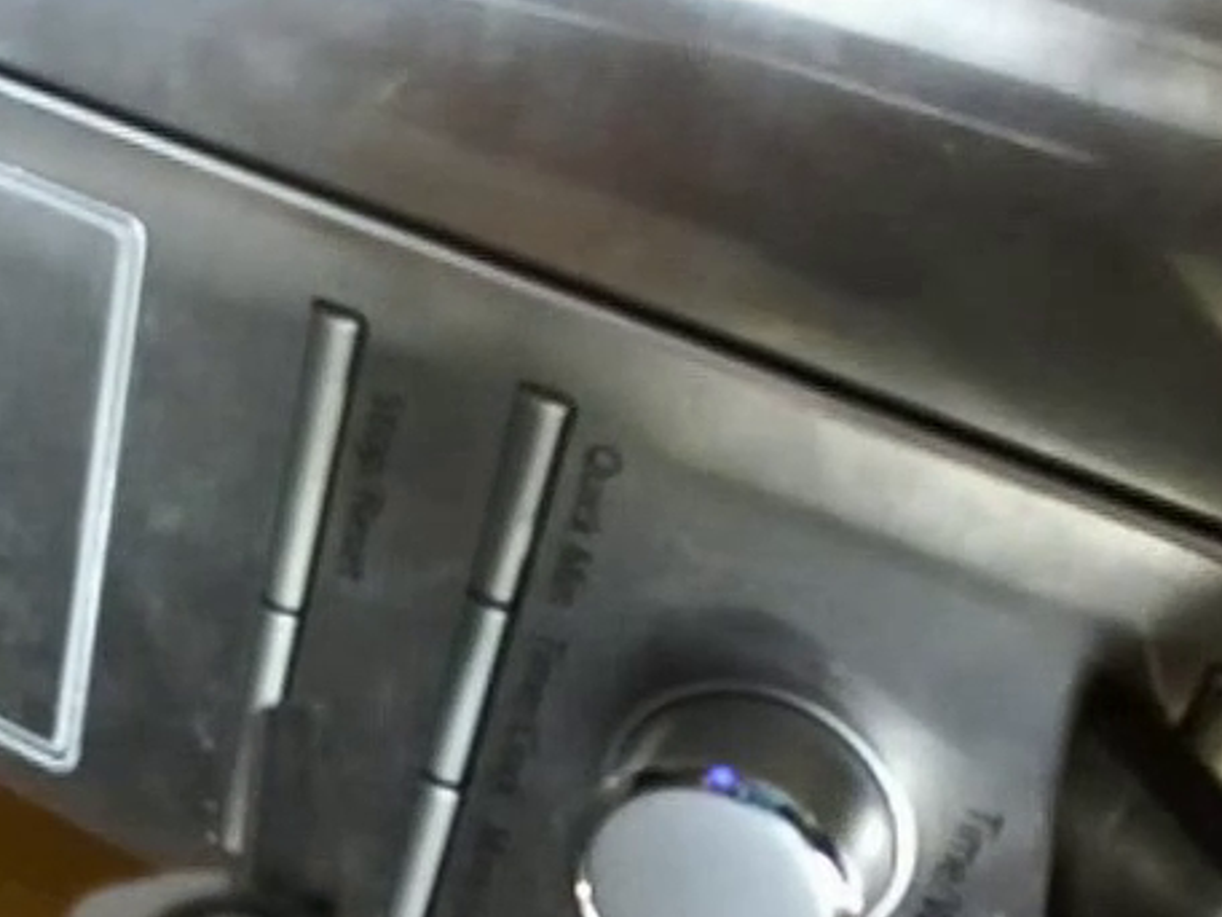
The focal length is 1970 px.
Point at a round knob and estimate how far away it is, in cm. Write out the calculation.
Location: (740, 864)
Edge pixels: (603, 807), (891, 900)
Span in pixels = sqrt((891 - 603)^2 + (900 - 807)^2) = 303 px
True span: about 2.7 cm
Distance from the camera = focal length * true span / span in pixels = 1970 * 2.7 / 303 = 17.6 cm
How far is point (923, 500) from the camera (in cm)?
16.4
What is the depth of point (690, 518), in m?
0.176
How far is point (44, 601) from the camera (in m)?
0.222
